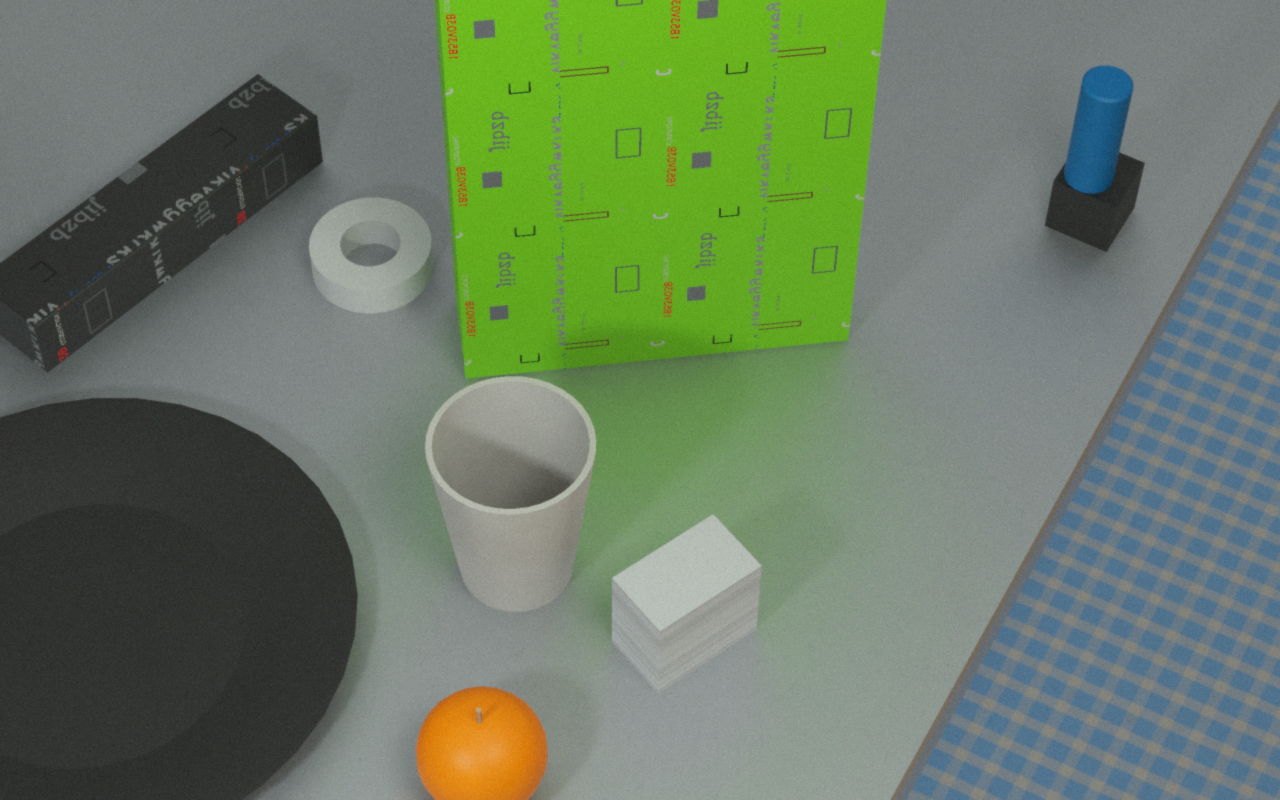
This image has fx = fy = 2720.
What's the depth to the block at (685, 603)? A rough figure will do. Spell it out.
one hundred twenty-six centimetres
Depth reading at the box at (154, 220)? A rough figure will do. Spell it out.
one hundred forty-two centimetres
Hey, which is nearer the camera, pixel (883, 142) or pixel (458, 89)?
pixel (458, 89)
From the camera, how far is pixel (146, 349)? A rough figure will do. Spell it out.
one hundred forty-two centimetres
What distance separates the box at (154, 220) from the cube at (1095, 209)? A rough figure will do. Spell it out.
fifty centimetres
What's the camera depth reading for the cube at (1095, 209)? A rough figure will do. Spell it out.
one hundred forty-five centimetres
